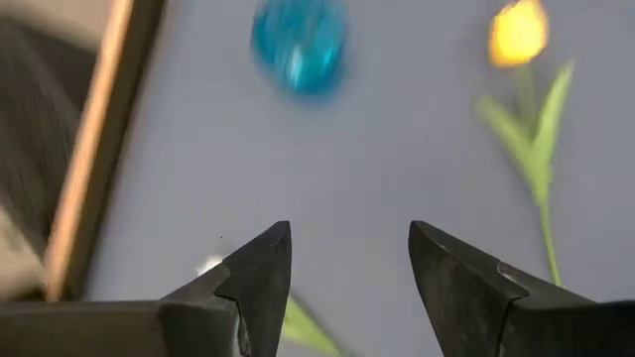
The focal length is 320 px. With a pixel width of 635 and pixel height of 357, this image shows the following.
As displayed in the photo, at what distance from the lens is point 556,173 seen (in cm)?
28.5

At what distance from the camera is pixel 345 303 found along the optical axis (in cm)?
30.7

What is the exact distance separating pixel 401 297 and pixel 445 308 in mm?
240

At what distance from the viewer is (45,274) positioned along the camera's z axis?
328mm

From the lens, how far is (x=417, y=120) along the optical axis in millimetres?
292

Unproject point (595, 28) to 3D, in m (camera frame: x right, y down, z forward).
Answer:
(0.238, -0.133, 0.275)

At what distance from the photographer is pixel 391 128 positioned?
294 millimetres

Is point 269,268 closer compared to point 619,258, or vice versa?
point 269,268

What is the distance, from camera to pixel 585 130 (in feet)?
0.92

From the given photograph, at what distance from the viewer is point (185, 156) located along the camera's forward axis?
0.31 metres

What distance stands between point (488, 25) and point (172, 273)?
0.38 m

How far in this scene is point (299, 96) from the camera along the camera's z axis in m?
0.30

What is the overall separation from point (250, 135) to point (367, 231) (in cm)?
14.3

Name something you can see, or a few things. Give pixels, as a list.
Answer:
- blue vase (300, 44)

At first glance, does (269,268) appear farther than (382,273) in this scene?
No

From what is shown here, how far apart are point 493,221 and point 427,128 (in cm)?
10.5

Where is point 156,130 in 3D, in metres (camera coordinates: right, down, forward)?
(-0.161, -0.050, 0.312)
